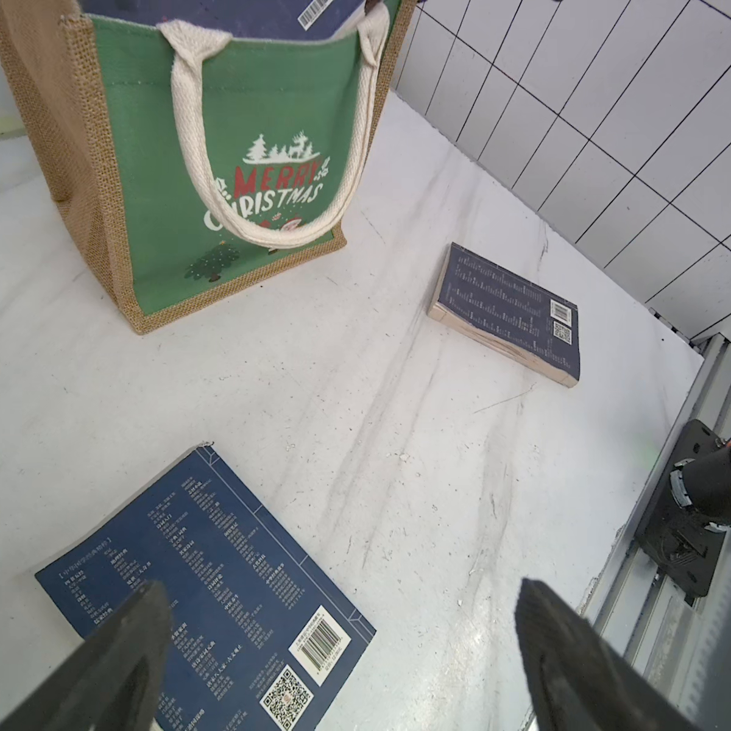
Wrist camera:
Q: What would it take, sideways and vertically, for the arm to point at the navy book @ (271, 638), in centimeters?
A: 4.1 cm left, then 18.1 cm down
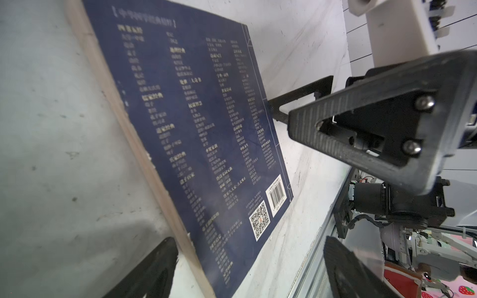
Q: What would it take, sideways and vertically, for the arm to point at the blue book @ (171, 56), in centimeters?
A: 4.3 cm left, then 8.9 cm up
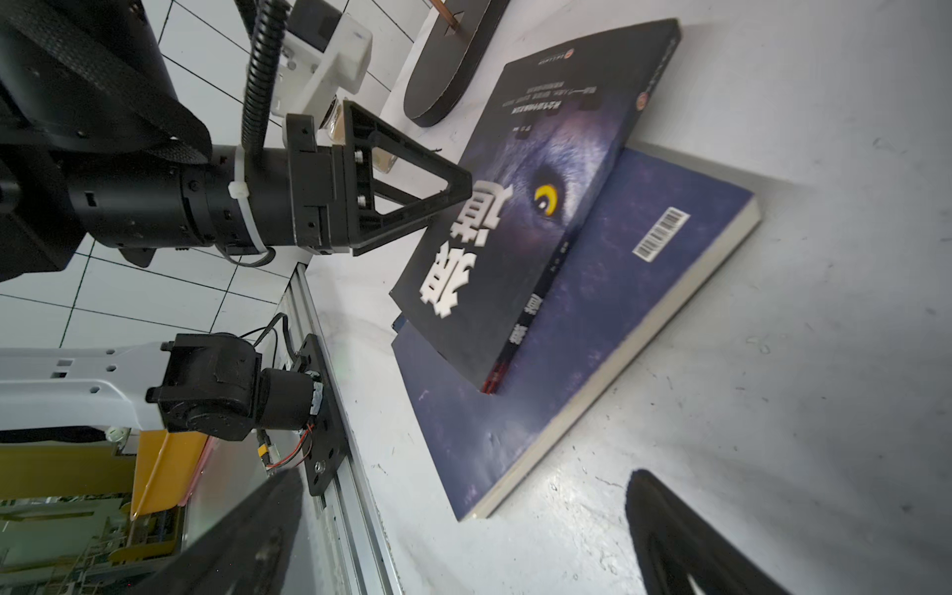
Q: What would it take, sideways and vertically, for the arm to point at the dark book @ (566, 102), in centimeters?
A: 6.2 cm right, then 9.6 cm up
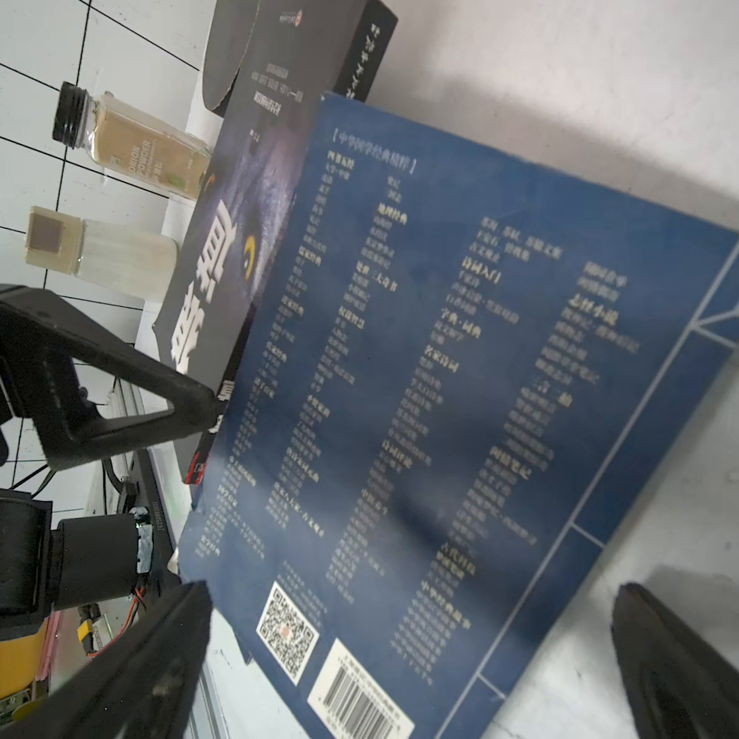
Q: What would it take, sideways and vertically, for the arm to point at the blue book @ (502, 321), in centimeters?
A: 2.3 cm right, then 5.1 cm up
